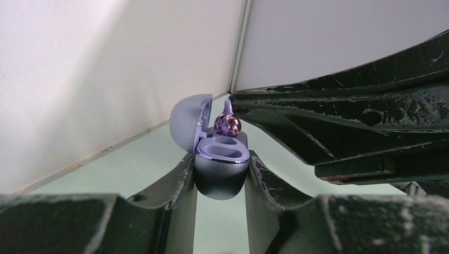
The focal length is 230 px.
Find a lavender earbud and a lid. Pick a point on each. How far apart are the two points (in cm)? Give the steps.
Lavender earbud: pixel (228, 124), depth ~ 13.6 cm
Lid: pixel (190, 111), depth ~ 11.2 cm
Difference in the image plane ~ 2.0 cm
Depth difference = 13.6 - 11.2 = 2.4 cm
Straight-line distance = sqrt(difference in the image plane**2 + depth difference**2) = sqrt(2.0**2 + 2.4**2) = 3.1 cm
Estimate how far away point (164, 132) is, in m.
0.73
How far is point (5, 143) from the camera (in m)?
0.45
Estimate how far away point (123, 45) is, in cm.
53.9
